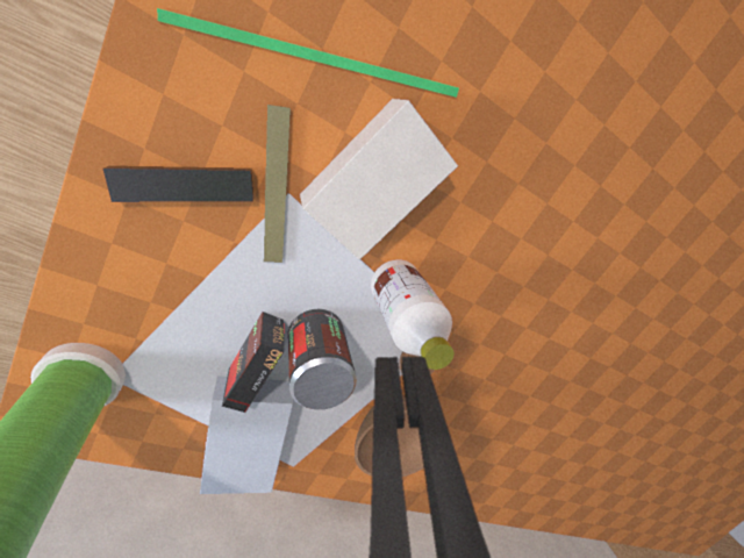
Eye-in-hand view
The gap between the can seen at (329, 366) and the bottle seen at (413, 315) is 2 in.
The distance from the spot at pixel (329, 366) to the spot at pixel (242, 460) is 10 in.
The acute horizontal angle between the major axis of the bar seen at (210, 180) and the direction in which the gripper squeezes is 3°.
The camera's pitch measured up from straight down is 29°.
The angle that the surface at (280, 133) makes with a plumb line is 90°.
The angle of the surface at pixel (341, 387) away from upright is 90°.
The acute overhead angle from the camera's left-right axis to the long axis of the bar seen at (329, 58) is 12°.
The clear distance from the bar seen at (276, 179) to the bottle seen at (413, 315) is 5 in.
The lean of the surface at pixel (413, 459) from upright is 20°.
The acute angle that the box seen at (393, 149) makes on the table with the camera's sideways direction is 42°.
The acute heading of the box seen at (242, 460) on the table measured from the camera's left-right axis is 74°.
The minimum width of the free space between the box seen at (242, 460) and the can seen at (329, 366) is 2 in.
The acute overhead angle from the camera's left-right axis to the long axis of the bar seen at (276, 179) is 81°.
